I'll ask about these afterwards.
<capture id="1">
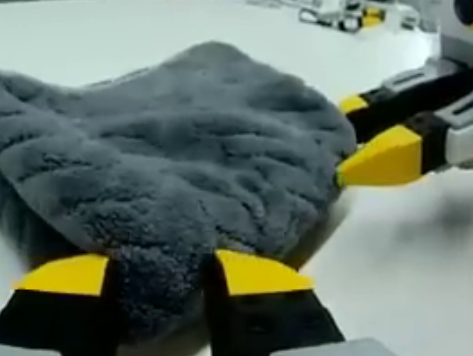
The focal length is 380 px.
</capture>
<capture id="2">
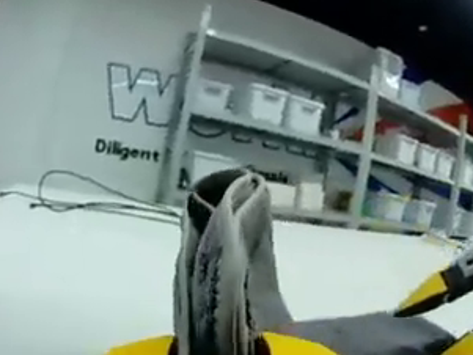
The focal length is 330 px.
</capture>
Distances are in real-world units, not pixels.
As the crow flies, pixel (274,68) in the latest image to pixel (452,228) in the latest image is 2736 millimeters.
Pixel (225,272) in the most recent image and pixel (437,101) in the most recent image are 4676 millimeters apart.
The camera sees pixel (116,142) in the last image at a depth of 2496 millimeters.
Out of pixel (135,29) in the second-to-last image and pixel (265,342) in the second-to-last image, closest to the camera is pixel (265,342) in the second-to-last image.
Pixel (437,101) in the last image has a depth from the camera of 3772 millimeters.
